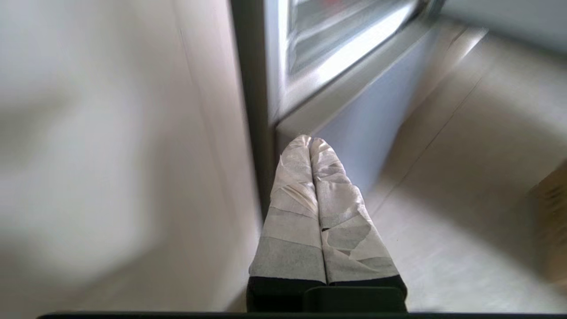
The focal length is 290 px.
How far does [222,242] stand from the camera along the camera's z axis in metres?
0.61

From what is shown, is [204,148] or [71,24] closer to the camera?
[71,24]

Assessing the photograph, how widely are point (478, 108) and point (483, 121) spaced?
103 millimetres

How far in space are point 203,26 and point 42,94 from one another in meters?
0.16

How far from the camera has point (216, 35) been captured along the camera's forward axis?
32.3 cm

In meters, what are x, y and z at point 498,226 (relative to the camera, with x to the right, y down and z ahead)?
(0.923, 0.266, 1.224)

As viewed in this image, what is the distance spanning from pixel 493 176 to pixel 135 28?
5.317 ft

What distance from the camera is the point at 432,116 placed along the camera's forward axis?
1.64 metres

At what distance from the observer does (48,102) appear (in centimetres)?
22.6

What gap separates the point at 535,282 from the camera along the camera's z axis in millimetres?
1081

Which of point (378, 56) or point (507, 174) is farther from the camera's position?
point (507, 174)

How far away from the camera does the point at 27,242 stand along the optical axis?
0.27 metres

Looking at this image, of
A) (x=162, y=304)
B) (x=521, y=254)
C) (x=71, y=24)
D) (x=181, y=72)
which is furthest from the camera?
(x=521, y=254)

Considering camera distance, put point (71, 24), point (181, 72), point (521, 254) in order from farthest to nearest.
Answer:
1. point (521, 254)
2. point (181, 72)
3. point (71, 24)

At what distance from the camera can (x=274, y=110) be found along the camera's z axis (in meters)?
0.47

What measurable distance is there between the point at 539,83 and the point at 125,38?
2.37 meters

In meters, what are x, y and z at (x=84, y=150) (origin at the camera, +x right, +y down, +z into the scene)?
(-0.185, -0.013, 0.268)

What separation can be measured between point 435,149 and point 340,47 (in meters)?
1.17

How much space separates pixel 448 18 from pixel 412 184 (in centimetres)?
83.3

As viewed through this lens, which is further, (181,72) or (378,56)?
(378,56)

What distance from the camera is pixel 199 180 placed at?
43.3 cm

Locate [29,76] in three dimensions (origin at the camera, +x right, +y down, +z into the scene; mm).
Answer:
(-183, -63, 209)

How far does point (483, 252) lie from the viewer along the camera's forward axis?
1157 mm
